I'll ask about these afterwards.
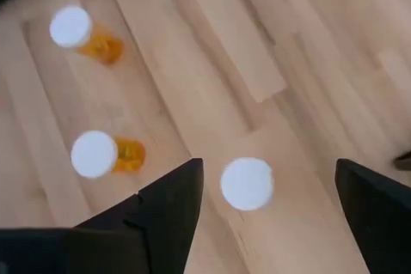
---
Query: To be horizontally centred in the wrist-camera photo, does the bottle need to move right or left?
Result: right
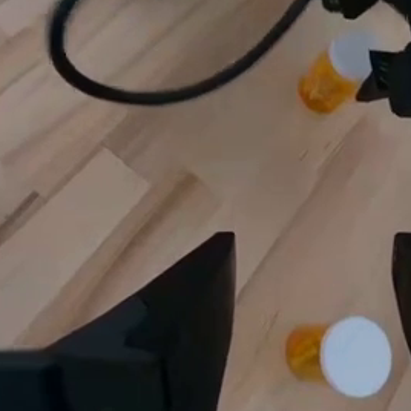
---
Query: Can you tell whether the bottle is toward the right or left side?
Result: right
